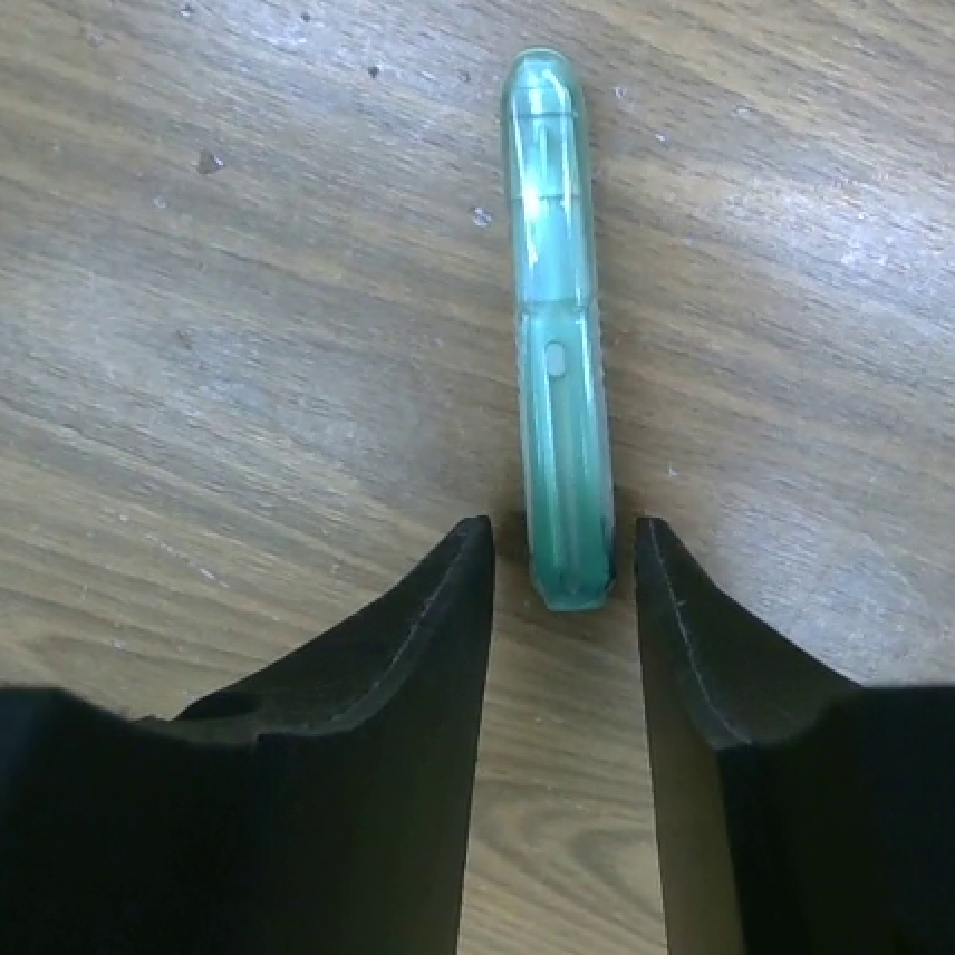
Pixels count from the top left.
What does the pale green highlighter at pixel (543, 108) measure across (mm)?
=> Something like 12 mm.
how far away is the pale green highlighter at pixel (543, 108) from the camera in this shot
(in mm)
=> I'd say 133 mm.
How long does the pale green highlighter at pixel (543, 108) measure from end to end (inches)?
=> I'd guess 3.4 in.
